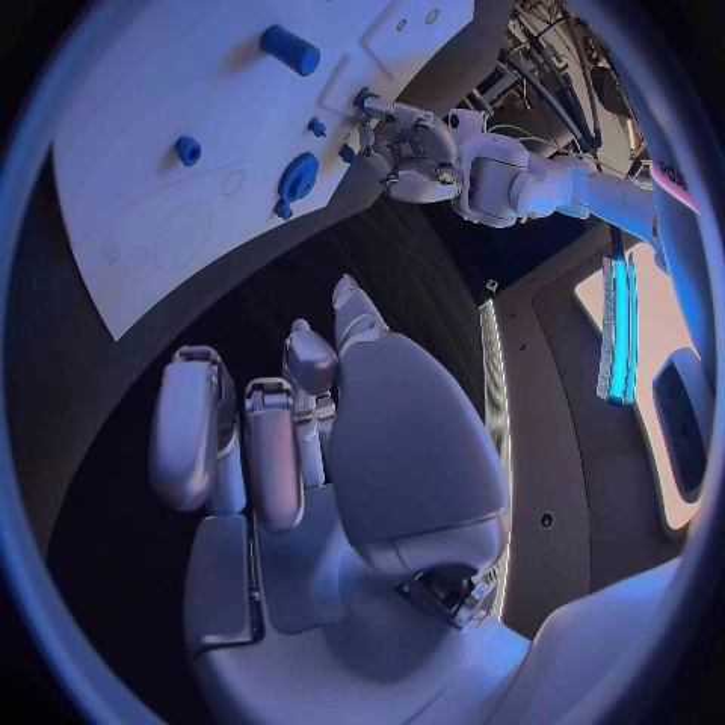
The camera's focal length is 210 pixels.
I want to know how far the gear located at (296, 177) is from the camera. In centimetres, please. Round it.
20 centimetres.
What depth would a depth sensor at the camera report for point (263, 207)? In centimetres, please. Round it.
22 centimetres.
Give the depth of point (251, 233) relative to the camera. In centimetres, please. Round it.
23 centimetres.
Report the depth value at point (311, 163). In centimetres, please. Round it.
20 centimetres.
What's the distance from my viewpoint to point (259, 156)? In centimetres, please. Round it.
14 centimetres.
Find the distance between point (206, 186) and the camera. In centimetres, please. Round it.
12 centimetres.
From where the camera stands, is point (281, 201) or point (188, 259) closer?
Point (188, 259).
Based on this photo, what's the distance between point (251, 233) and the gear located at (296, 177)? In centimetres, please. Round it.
9 centimetres.
